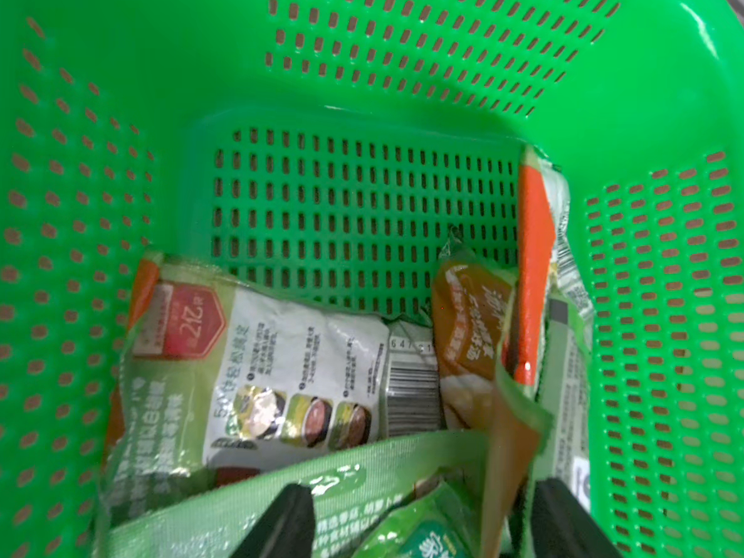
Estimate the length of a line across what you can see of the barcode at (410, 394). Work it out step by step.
Physical span: about 2.2 cm
Edge pixels: (386, 394), (439, 394)
Apparent span = 439 - 386 = 53 px
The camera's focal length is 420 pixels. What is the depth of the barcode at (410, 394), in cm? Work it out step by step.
Depth = focal length * physical span / apparent span = 420 * 2.2 / 53 = 17.4 cm
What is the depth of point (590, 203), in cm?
22.7
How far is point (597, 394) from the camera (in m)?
0.218
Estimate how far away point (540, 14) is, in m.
0.158
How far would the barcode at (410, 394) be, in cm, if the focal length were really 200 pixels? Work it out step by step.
Depth = focal length * physical span / apparent span = 200 * 2.2 / 53 = 8.3 cm
